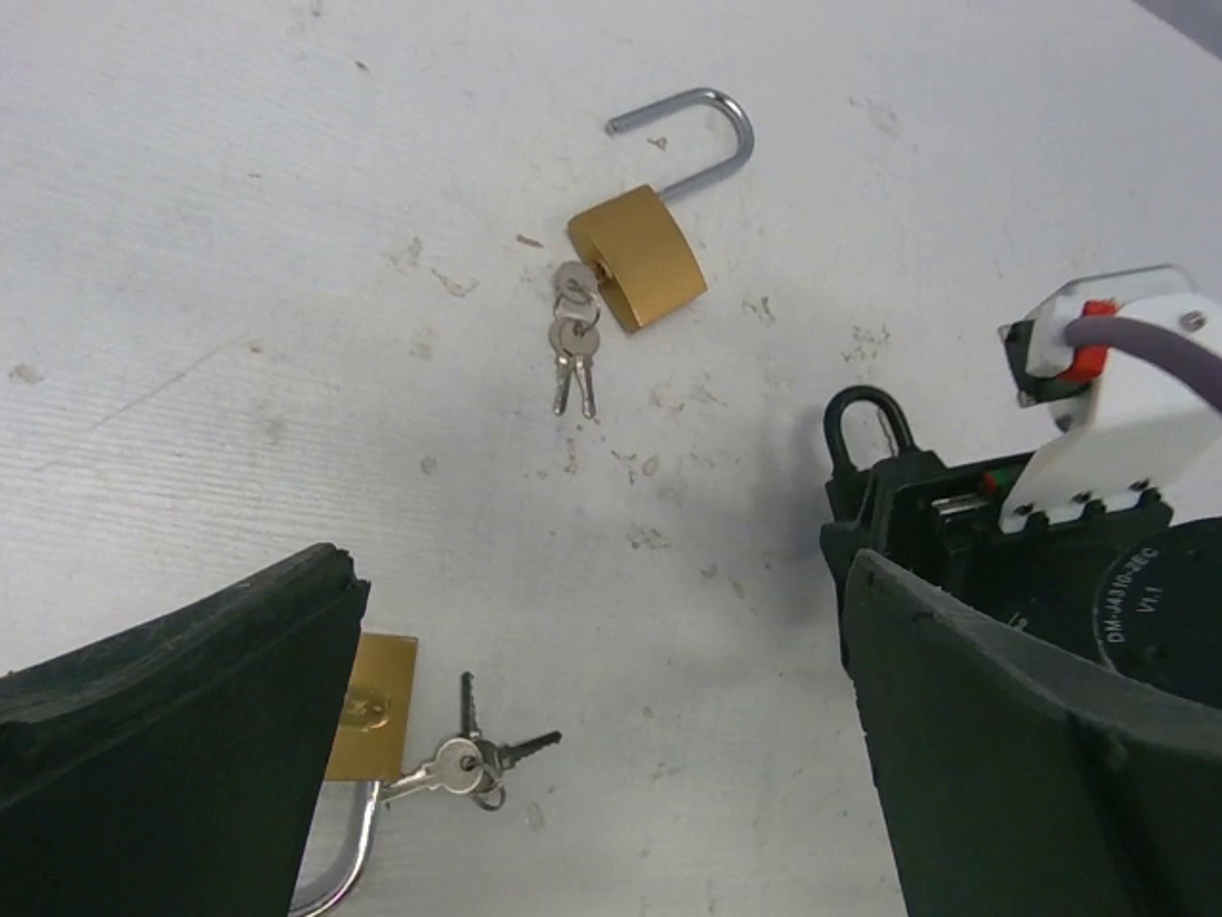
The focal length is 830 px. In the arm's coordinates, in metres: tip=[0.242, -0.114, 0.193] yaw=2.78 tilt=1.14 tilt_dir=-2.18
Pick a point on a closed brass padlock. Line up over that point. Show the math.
Closed brass padlock: pixel (363, 707)
Going straight down, the gripper lands at: (387, 598)
Offset right in the picture ≈ -0.009 m
Offset up in the picture ≈ -0.039 m
Picture right, in the arm's axes = (cos(yaw), sin(yaw)) = (cos(2.78), sin(2.78)) = (-0.935, 0.354)
Picture up, in the arm's axes = (-sin(yaw), cos(yaw)) = (-0.354, -0.935)
Move = offset right × picture right + offset up × picture up = -0.009 × (-0.935, 0.354) + (-0.039) × (-0.354, -0.935) = (0.022, 0.033) m
Goal = tip + move = (0.242, -0.114) + (0.022, 0.033) = (0.264, -0.081) m
Length of the move = √(0.022² + 0.033²) = 0.040 m
Lined up before the move (within 0.02 m)? 0.040 ≥ 0.02, so no
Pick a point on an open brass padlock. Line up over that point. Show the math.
Open brass padlock: pixel (644, 253)
Going straight down, the gripper lands at: (387, 598)
Offset right in the picture ≈ 0.099 m
Offset up in the picture ≈ 0.153 m
Picture right, in the arm's axes = (cos(yaw), sin(yaw)) = (cos(2.78), sin(2.78)) = (-0.935, 0.354)
Picture up, in the arm's axes = (-sin(yaw), cos(yaw)) = (-0.354, -0.935)
Move = offset right × picture right + offset up × picture up = 0.099 × (-0.935, 0.354) + 0.153 × (-0.354, -0.935) = (-0.147, -0.108) m
Goal = tip + move = (0.242, -0.114) + (-0.147, -0.108) = (0.095, -0.222) m
Length of the move = √((-0.147)² + (-0.108)²) = 0.182 m
Lined up before the move (within 0.02 m)? 0.182 ≥ 0.02, so no
